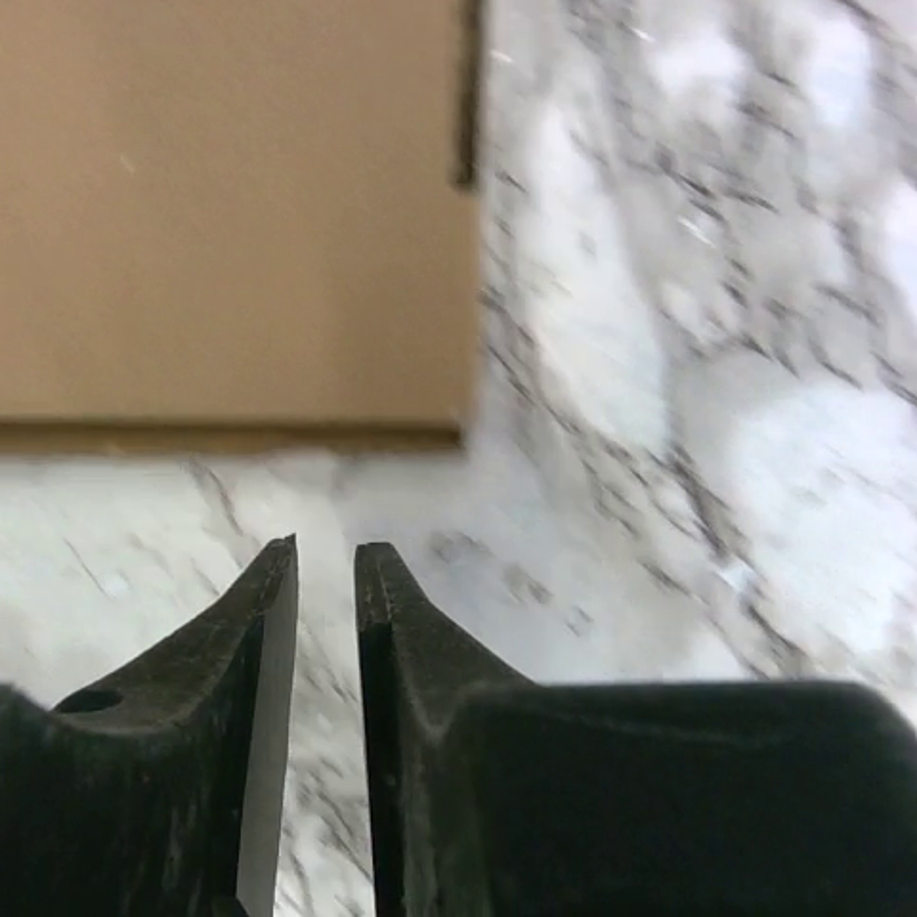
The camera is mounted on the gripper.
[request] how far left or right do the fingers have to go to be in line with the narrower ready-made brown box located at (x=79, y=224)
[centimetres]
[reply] 4.5 cm to the left.
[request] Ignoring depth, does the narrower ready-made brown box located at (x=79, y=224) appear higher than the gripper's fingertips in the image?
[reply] Yes.
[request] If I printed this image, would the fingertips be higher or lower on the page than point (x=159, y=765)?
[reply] Higher.
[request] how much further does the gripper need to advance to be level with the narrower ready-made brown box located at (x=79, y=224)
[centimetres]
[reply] Approximately 4.4 cm.
